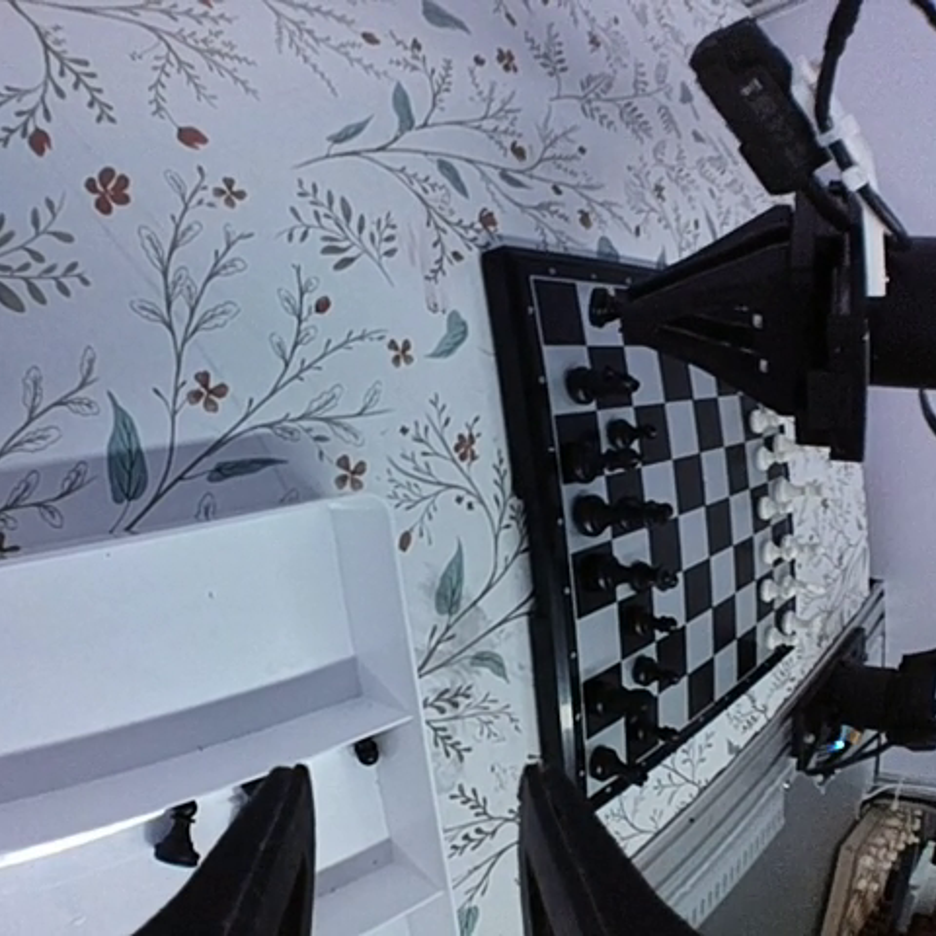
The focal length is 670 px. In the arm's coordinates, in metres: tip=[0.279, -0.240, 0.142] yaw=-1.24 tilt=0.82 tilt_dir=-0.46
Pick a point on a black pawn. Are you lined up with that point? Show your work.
Black pawn: pixel (176, 849)
Going straight down, the gripper lands at: (169, 649)
Error right in the picture ≈ -0.005 m
Error up in the picture ≈ -0.068 m
Picture right, in the arm's axes = (cos(yaw), sin(yaw)) = (cos(-1.24), sin(-1.24)) = (0.325, -0.946)
Picture up, in the arm's axes = (-sin(yaw), cos(yaw)) = (0.946, 0.325)
Move = error right × picture right + error up × picture up = -0.005 × (0.325, -0.946) + (-0.068) × (0.946, 0.325) = (-0.066, -0.017) m
Target = tip + move = (0.279, -0.240) + (-0.066, -0.017) = (0.213, -0.257) m
Length of the move = √((-0.066)² + (-0.017)²) = 0.068 m
Lined up (within 0.02 m)? 0.068 ≥ 0.02, so no
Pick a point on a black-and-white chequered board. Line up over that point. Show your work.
Black-and-white chequered board: pixel (697, 468)
Going straight down, the gripper lands at: (169, 649)
Error right in the picture ≈ 0.290 m
Error up in the picture ≈ 0.069 m
Picture right, in the arm's axes = (cos(yaw), sin(yaw)) = (cos(-1.24), sin(-1.24)) = (0.325, -0.946)
Picture up, in the arm's axes = (-sin(yaw), cos(yaw)) = (0.946, 0.325)
Move = error right × picture right + error up × picture up = 0.290 × (0.325, -0.946) + 0.069 × (0.946, 0.325) = (0.160, -0.252) m
Target = tip + move = (0.279, -0.240) + (0.160, -0.252) = (0.439, -0.492) m
Length of the move = √(0.160² + (-0.252)²) = 0.299 m
Lined up already (within 0.02 m)? 0.299 ≥ 0.02, so no
